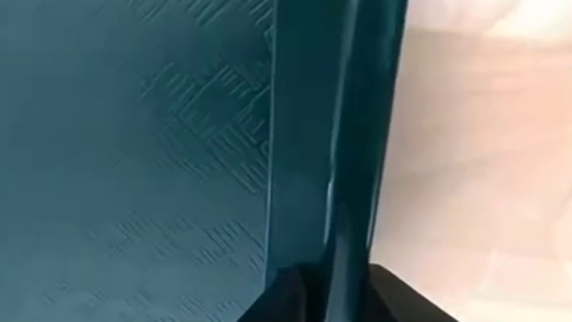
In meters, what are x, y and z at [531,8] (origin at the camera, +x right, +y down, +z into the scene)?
(0.043, -0.026, 0.088)

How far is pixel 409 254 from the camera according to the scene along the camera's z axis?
10.7 centimetres

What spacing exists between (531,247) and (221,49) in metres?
0.077

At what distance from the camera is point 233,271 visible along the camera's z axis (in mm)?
105

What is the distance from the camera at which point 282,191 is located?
93 millimetres

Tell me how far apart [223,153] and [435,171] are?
0.043 m

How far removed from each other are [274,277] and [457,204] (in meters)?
0.041

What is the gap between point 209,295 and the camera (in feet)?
0.356

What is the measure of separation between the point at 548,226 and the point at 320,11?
2.59 inches

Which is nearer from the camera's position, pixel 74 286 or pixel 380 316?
pixel 380 316

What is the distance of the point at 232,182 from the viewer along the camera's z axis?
97mm

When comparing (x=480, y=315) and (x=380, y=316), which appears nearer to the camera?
(x=380, y=316)

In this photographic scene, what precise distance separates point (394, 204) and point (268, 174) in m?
0.029

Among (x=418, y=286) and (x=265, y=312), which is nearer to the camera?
(x=265, y=312)

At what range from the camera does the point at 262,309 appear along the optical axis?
0.260 feet

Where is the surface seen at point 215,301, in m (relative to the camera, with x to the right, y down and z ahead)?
(-0.016, 0.032, 0.109)

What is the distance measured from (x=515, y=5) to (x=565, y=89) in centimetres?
1.9

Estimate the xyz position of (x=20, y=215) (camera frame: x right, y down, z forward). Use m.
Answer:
(-0.059, 0.012, 0.105)

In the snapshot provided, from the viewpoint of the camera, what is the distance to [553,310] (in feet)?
0.361

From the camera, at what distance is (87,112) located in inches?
3.74

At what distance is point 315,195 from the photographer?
0.293ft
